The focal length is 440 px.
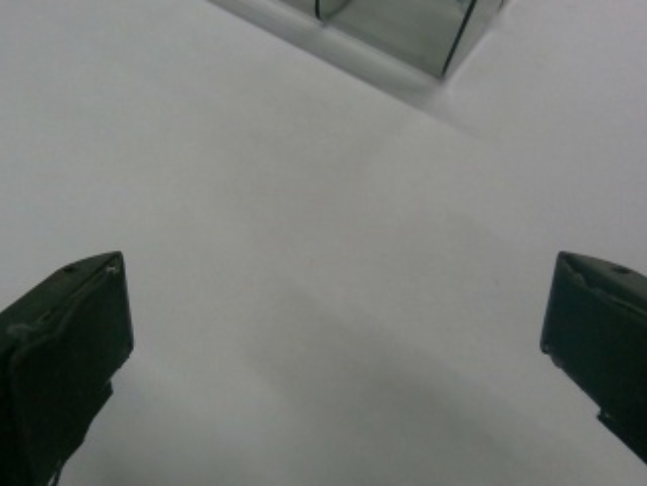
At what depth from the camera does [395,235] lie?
0.513 ft

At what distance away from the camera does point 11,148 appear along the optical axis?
162mm

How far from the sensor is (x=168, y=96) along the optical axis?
178 mm

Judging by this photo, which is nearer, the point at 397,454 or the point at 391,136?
the point at 397,454

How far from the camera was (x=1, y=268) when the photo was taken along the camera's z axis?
0.14m

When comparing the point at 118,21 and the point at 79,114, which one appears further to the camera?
the point at 118,21

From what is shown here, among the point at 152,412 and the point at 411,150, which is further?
the point at 411,150

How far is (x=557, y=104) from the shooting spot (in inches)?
7.44

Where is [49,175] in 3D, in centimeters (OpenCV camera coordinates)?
(-10.2, -2.5, 15.8)

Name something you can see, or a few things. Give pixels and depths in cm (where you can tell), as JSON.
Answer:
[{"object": "bare pale grey desk", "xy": [174, 152], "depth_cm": 16.6}, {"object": "clear compartment box", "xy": [407, 25]}]

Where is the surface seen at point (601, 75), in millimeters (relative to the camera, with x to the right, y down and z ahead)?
(122, -73, 198)

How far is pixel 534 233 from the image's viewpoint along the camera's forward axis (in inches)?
6.32

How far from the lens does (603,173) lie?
175 millimetres

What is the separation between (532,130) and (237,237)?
0.13 meters

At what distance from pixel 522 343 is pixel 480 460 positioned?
39 millimetres

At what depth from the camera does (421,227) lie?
159mm

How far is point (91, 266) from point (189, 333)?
0.205 ft

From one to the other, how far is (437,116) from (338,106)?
0.133 ft
